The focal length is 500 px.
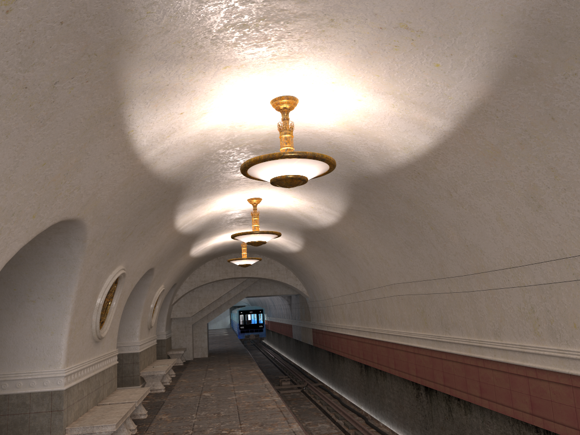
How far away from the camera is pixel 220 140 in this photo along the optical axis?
6223mm

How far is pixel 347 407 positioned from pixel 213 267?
7.73 meters

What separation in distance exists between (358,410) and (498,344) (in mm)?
7983

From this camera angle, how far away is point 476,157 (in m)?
5.29

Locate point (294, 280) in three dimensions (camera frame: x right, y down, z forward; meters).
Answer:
(0.19, 2.45, 19.52)

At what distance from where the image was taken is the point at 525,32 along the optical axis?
3562mm

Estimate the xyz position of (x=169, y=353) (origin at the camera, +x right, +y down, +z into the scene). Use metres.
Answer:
(-4.38, 4.94, 18.20)

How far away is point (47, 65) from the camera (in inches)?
120

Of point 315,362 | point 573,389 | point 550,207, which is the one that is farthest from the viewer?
point 315,362

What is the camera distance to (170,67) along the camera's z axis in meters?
4.01

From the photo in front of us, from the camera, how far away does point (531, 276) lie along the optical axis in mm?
5678

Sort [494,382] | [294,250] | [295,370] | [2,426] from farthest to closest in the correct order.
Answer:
[295,370] → [294,250] → [494,382] → [2,426]

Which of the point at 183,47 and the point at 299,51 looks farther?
the point at 299,51

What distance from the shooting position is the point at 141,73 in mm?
3863

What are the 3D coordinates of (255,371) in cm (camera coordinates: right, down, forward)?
(-105, 464, 1517)

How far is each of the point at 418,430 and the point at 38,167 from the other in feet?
28.3

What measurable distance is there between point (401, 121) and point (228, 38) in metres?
2.31

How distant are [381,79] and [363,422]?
984 cm

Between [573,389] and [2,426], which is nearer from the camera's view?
[573,389]

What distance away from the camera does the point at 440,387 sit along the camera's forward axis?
8436mm

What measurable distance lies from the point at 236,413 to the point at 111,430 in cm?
317

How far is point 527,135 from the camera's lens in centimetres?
450

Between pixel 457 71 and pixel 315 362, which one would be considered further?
pixel 315 362
